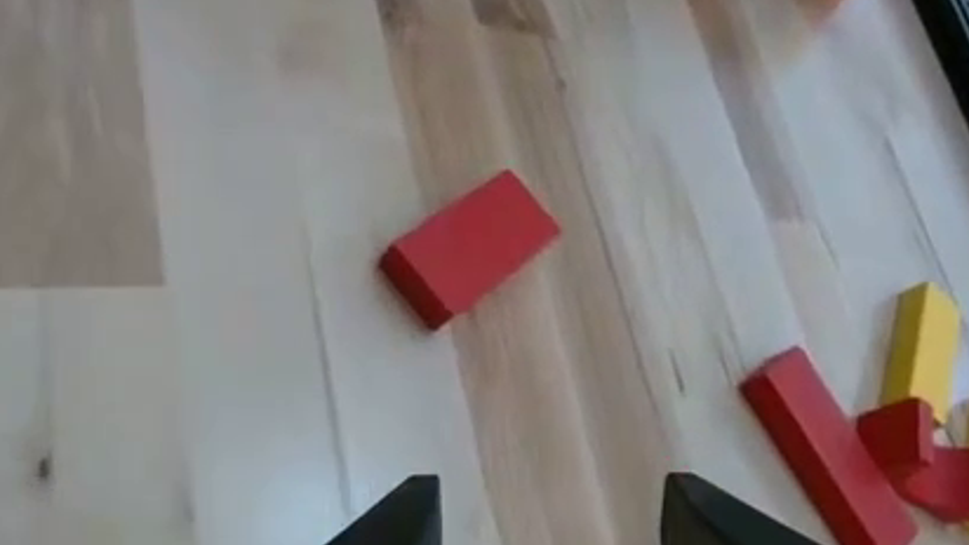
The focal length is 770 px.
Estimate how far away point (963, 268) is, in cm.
42.3
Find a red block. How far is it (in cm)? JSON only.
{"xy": [459, 254], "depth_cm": 24.7}
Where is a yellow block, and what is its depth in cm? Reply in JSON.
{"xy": [925, 330], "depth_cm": 35.8}
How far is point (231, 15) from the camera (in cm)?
25.5
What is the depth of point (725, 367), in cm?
30.9
